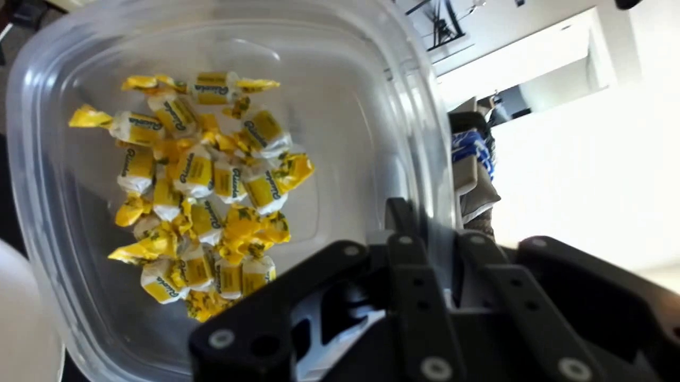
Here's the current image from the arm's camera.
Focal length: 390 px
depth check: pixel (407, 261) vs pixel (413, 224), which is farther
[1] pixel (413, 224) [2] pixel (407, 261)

1

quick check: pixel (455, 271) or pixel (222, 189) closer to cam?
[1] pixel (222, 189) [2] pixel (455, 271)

2

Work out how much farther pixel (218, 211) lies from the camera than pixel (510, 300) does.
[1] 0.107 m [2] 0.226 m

1

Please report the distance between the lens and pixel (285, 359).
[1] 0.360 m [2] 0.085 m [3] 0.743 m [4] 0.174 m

2

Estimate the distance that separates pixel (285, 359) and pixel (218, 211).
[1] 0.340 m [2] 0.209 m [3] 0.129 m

3

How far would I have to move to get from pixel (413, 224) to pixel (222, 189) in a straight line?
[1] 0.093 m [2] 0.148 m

1

